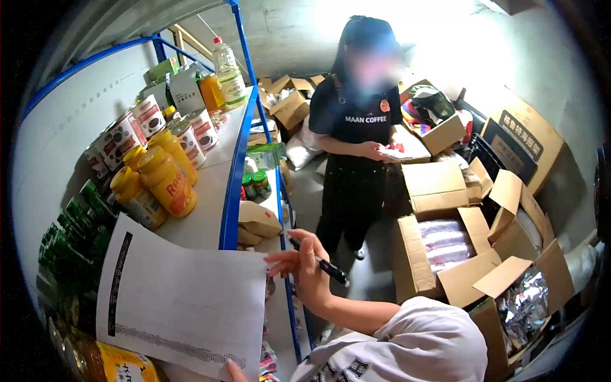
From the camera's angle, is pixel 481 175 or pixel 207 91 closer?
pixel 207 91

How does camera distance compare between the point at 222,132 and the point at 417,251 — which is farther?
the point at 417,251

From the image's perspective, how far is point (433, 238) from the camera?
94.6 cm

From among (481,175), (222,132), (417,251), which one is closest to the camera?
(222,132)

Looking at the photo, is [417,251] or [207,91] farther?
[417,251]

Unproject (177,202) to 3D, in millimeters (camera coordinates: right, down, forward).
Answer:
(-260, 17, 315)

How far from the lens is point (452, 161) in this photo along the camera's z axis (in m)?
1.125

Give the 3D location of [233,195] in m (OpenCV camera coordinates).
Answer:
(-0.169, 0.004, 0.400)

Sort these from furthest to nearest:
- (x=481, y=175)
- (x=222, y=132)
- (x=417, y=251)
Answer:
(x=481, y=175) → (x=417, y=251) → (x=222, y=132)

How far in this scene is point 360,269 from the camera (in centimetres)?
144.6

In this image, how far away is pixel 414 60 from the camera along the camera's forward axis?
5.039ft

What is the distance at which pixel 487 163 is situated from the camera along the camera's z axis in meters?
1.046

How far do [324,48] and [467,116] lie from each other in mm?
1663

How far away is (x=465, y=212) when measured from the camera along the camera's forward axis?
0.966 meters

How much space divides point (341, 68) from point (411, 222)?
0.839m

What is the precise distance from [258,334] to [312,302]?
92 millimetres

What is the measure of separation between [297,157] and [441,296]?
1.953 m

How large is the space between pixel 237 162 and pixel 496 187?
136.6cm

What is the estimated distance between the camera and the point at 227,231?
32.8cm

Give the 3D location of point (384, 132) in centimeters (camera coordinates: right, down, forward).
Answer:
(30.9, -25.9, 77.1)

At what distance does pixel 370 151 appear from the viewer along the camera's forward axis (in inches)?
26.92

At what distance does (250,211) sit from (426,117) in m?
1.497

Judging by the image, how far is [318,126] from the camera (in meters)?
0.784
